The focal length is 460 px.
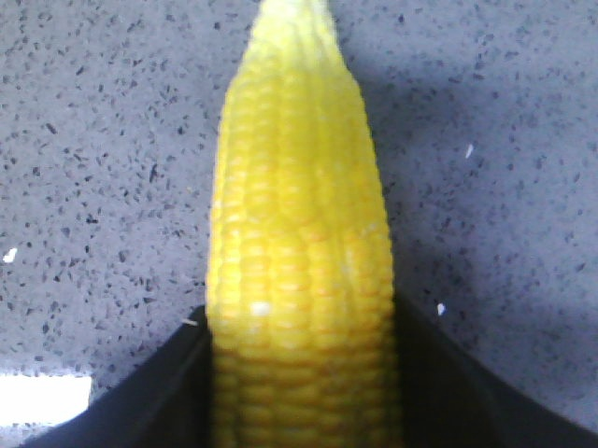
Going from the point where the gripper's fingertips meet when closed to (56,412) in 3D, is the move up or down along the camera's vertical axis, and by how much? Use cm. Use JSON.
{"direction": "down", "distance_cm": 2.3}

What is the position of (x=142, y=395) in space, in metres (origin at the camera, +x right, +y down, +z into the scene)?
(-0.025, 0.030, 0.075)

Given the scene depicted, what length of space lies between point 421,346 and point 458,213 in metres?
0.068

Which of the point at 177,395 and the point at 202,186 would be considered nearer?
the point at 177,395

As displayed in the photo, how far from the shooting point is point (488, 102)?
0.152m

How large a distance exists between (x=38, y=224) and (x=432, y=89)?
127mm

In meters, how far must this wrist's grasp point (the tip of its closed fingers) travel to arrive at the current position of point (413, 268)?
0.045

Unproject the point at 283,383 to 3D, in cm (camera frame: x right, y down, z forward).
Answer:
(-0.2, 3.4, 9.2)

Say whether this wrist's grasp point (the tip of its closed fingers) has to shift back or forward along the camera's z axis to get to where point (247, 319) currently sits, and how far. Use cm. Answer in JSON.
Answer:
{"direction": "back", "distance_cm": 2.2}

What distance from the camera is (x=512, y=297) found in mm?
146

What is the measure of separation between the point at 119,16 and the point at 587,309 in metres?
0.173

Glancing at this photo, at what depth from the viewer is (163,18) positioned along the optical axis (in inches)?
5.69

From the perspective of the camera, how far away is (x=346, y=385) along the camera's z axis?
0.301ft

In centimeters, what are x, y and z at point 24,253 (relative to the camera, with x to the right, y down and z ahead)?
(-7.8, 1.2, 13.3)

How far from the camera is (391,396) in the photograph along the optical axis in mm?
98

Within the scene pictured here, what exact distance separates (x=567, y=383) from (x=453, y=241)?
2.21 inches

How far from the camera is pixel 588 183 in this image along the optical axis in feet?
0.499

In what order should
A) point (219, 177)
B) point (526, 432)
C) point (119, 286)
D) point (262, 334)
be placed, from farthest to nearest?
point (119, 286) → point (219, 177) → point (262, 334) → point (526, 432)

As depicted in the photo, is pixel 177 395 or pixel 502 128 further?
pixel 502 128

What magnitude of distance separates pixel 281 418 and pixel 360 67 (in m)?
0.107

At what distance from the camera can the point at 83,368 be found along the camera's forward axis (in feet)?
0.431

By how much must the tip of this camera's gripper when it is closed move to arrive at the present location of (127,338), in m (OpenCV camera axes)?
(-0.051, 0.004, 0.017)

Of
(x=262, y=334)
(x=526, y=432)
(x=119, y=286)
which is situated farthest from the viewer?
(x=119, y=286)

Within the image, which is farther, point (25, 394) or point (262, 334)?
point (25, 394)

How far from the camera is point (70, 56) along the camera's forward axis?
140 mm

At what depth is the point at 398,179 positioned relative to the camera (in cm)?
14.6

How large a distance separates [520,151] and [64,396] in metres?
0.157
